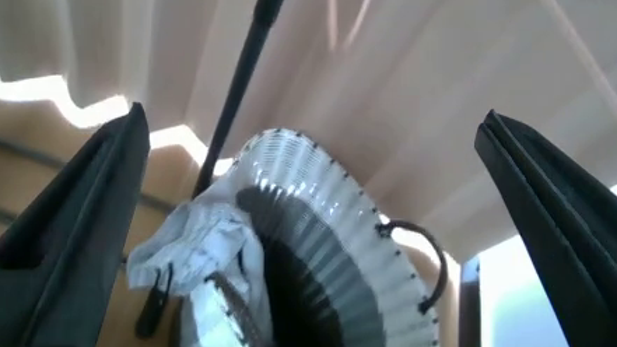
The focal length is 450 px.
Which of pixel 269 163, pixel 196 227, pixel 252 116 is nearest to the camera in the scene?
pixel 196 227

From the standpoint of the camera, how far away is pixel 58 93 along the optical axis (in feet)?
3.396

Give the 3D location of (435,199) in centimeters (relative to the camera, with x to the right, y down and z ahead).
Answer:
(29.8, 6.0, 110.1)

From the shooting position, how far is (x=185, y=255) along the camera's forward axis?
57.2 centimetres

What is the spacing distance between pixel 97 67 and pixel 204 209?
611 millimetres

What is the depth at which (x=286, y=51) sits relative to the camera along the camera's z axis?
89.8 centimetres

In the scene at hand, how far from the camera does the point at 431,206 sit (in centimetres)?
112.8

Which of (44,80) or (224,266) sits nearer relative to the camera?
(224,266)

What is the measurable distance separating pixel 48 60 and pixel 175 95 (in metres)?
0.298

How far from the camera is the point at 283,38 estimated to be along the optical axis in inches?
34.14

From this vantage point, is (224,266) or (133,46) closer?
(224,266)

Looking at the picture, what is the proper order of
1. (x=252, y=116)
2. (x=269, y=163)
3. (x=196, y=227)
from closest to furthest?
1. (x=196, y=227)
2. (x=269, y=163)
3. (x=252, y=116)

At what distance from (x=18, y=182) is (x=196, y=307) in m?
0.573

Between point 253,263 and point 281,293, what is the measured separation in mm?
397

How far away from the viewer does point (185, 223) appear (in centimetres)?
55.6

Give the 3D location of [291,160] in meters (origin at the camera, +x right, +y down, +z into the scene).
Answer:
(-0.033, -0.024, 0.815)

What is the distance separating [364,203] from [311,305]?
30.8 cm

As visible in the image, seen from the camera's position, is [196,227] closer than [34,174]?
Yes

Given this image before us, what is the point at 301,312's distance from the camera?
0.964 metres

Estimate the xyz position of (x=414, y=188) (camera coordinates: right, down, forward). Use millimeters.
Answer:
(248, 33, 1095)

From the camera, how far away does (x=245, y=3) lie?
2.615 feet

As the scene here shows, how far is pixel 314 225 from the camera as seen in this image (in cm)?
87.5

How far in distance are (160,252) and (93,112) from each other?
619mm
